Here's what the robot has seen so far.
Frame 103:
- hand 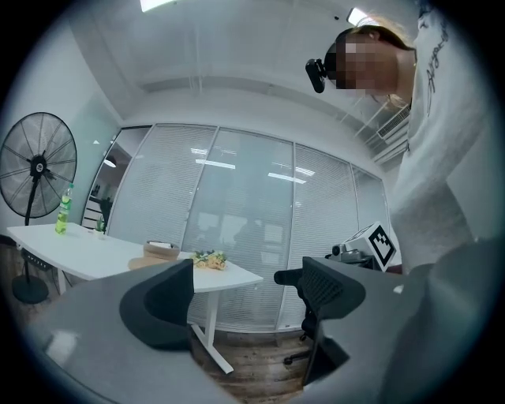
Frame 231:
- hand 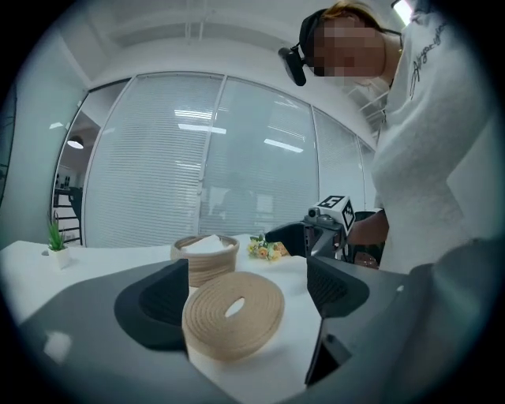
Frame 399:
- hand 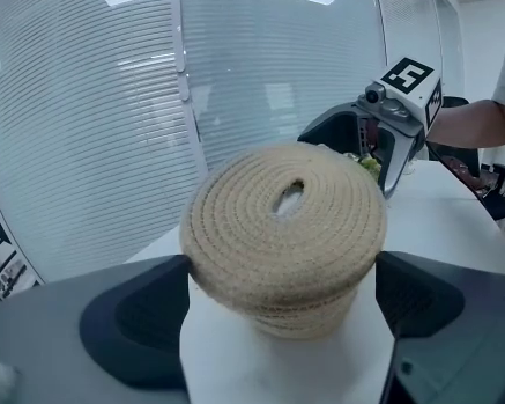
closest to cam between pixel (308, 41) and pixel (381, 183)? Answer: Pixel (381, 183) sits closer.
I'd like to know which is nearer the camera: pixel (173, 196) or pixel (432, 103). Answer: It looks like pixel (432, 103) is nearer.
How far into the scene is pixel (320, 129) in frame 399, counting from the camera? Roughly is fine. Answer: About 0.2 metres.
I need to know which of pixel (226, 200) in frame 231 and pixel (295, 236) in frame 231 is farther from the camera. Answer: Pixel (226, 200) in frame 231 is more distant.
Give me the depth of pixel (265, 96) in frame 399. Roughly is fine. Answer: I'd estimate 0.6 metres.
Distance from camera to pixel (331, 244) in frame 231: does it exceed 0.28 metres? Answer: Nope
